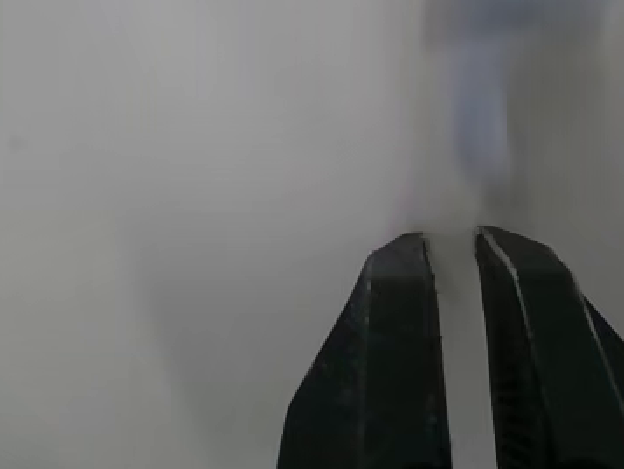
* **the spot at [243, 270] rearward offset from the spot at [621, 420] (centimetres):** 4.4
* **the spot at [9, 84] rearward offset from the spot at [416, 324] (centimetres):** 3.1
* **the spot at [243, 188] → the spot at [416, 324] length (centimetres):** 3.9
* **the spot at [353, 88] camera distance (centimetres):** 9.1
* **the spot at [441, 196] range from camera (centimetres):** 9.5
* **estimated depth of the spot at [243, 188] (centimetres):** 10.1
